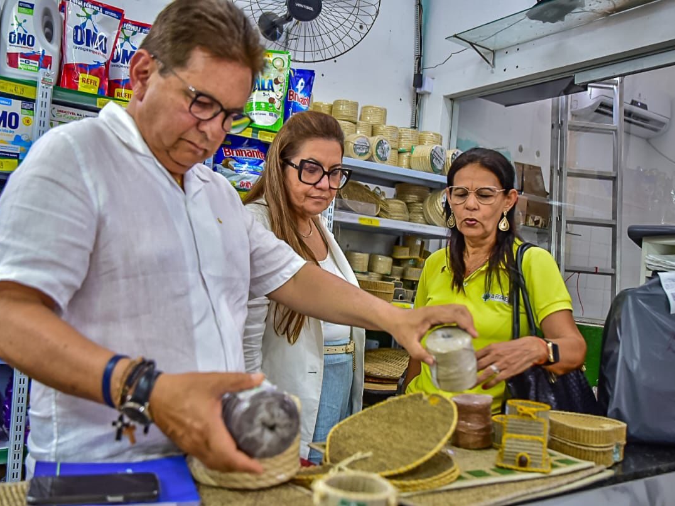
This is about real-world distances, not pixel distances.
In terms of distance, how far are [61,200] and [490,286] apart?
1376 millimetres

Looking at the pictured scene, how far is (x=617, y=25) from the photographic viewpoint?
3764 mm

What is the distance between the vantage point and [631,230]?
2.46 metres

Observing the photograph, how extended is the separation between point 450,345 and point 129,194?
0.68 m

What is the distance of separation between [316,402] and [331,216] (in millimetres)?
1487

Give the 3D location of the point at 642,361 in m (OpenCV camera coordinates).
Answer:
(0.89, 0.32, 1.83)

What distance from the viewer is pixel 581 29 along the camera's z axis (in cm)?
396

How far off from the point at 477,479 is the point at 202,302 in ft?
2.04

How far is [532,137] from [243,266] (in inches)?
157

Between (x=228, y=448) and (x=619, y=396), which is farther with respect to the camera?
(x=619, y=396)

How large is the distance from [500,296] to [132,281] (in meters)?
1.25

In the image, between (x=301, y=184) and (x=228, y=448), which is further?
(x=301, y=184)

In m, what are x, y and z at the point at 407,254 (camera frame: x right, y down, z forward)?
(0.48, 0.01, 4.25)

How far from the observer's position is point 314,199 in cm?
216

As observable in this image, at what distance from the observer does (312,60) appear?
4.06 m

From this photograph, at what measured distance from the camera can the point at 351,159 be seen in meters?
3.70

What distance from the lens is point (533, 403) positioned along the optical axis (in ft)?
4.61

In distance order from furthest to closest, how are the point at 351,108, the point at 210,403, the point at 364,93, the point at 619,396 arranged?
the point at 364,93 > the point at 351,108 > the point at 619,396 > the point at 210,403

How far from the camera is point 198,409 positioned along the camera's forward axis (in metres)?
0.90

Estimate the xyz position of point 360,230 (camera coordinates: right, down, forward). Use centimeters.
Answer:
(16, -16, 439)

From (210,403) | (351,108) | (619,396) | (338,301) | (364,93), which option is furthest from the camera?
(364,93)

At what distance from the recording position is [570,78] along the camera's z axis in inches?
166

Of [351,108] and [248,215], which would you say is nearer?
[248,215]
